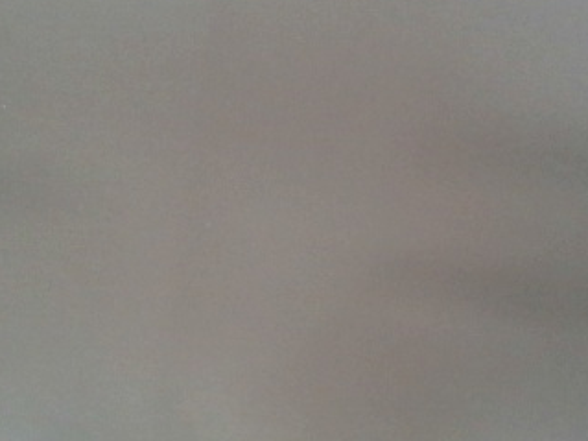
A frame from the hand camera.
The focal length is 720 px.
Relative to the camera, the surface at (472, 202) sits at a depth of 0.529 m.
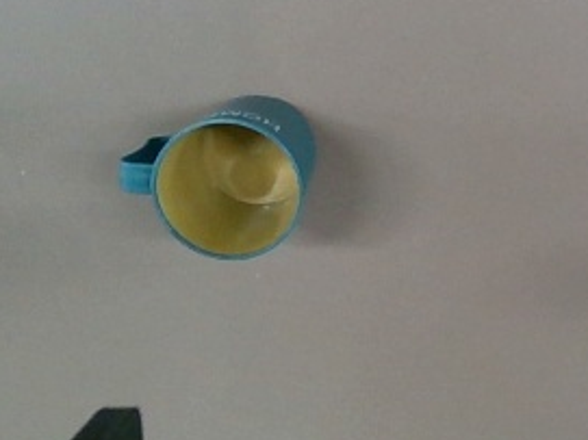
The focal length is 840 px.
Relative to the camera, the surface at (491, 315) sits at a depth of 0.580 m.
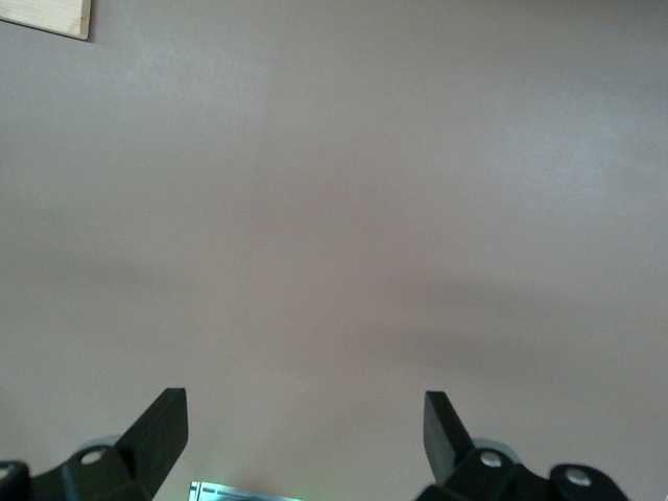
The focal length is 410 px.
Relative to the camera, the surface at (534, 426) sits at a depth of 0.630 m.
